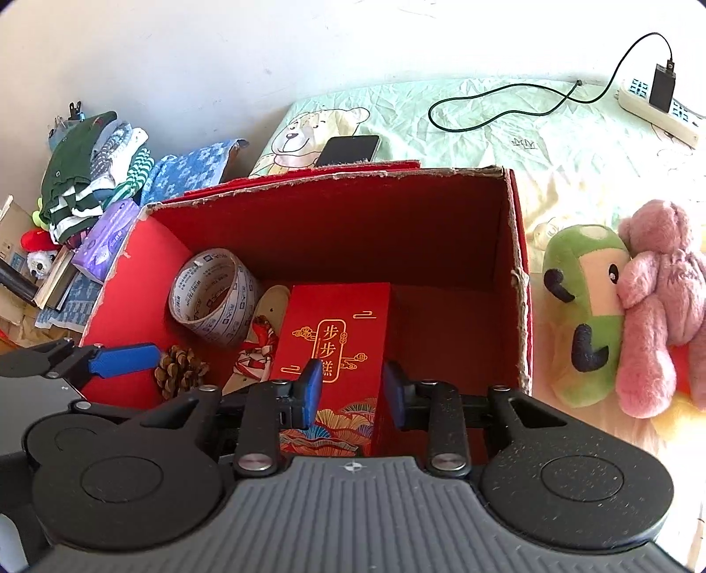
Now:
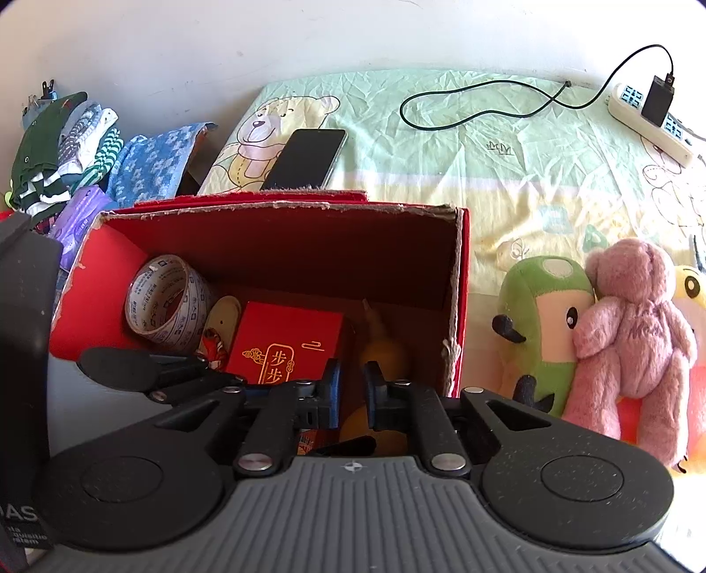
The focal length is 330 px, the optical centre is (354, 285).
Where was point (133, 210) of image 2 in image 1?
[182, 198]
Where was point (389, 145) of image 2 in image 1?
[421, 147]
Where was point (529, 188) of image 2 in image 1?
[556, 177]
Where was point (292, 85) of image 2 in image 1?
[321, 100]
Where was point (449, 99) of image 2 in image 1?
[472, 104]
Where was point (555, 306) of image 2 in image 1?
[598, 263]
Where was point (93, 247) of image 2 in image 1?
[138, 238]
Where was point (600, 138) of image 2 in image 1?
[614, 129]
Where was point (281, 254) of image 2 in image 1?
[335, 234]
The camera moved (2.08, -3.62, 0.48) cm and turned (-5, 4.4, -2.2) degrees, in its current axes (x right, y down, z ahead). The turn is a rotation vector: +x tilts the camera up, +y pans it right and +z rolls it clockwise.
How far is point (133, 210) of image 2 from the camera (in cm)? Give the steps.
Same point in image 1: (182, 198)
Lens distortion: too large to triangulate
Depth by eye: about 21.0 cm
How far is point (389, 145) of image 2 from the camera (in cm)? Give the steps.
Same point in image 1: (421, 147)
Lens distortion: too large to triangulate
Depth by eye: about 35.8 cm
